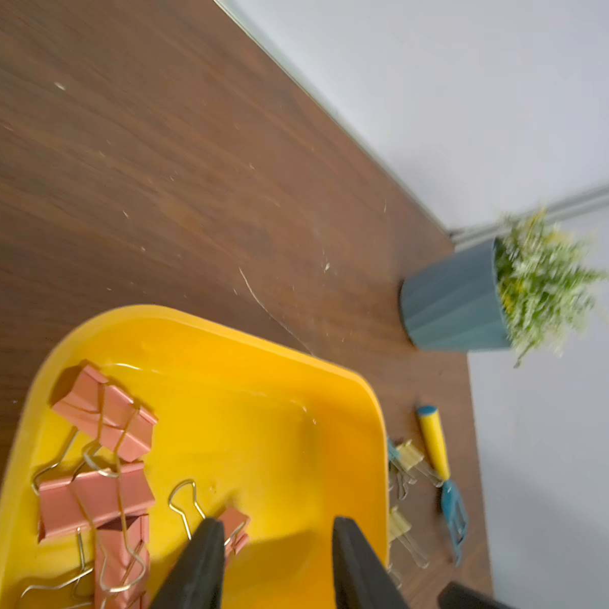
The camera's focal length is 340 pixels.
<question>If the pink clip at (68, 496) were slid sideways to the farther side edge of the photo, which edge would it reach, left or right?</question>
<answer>right</answer>
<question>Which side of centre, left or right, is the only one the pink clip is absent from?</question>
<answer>right</answer>
